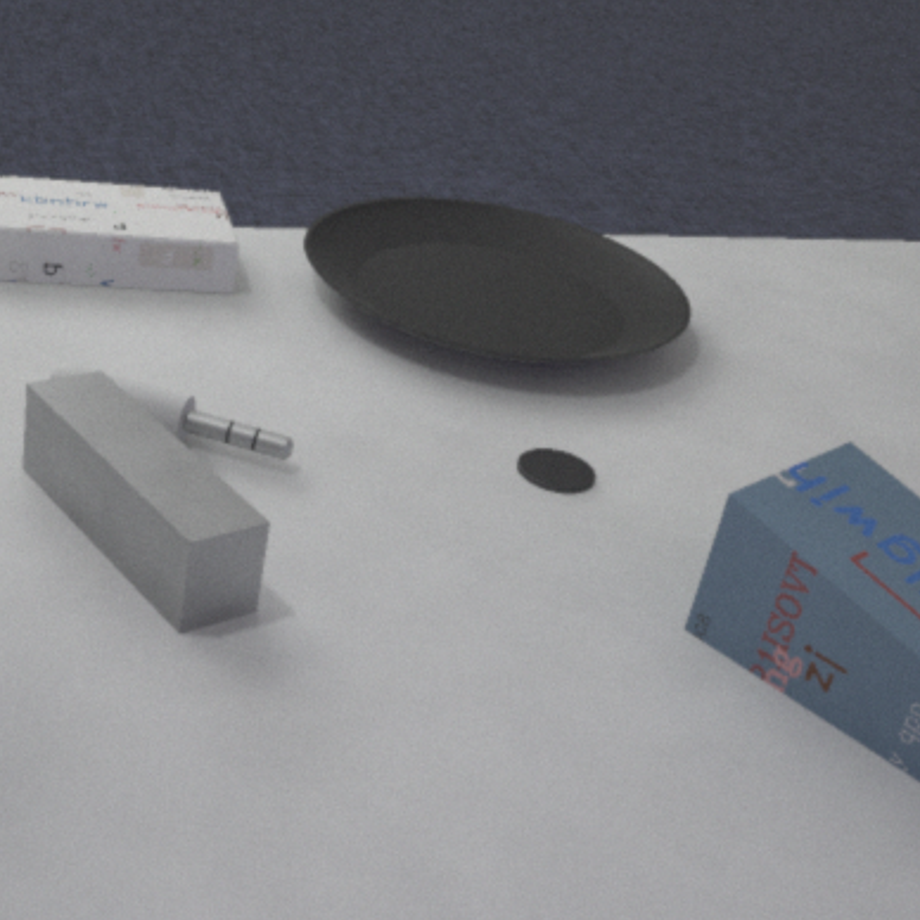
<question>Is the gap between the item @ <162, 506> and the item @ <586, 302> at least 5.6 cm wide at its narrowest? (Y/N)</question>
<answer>Y</answer>
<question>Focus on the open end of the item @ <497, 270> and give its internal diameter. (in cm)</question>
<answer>13.0 cm</answer>
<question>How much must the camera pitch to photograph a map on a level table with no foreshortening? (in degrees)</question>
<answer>62 degrees</answer>
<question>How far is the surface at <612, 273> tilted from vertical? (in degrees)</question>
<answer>65 degrees</answer>
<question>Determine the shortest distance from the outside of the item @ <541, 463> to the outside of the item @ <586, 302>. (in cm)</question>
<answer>3.8 cm</answer>
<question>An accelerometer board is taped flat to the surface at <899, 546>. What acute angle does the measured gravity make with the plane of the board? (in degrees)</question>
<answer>78 degrees</answer>
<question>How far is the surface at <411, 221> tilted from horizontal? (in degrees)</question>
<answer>27 degrees</answer>
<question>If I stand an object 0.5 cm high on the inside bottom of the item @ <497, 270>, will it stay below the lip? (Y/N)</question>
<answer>Y</answer>
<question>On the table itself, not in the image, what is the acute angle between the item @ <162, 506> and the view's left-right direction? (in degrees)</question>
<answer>50 degrees</answer>
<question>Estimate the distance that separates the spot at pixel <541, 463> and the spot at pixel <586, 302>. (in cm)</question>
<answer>12.3 cm</answer>
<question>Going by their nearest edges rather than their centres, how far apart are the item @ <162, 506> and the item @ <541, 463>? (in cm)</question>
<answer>10.5 cm</answer>
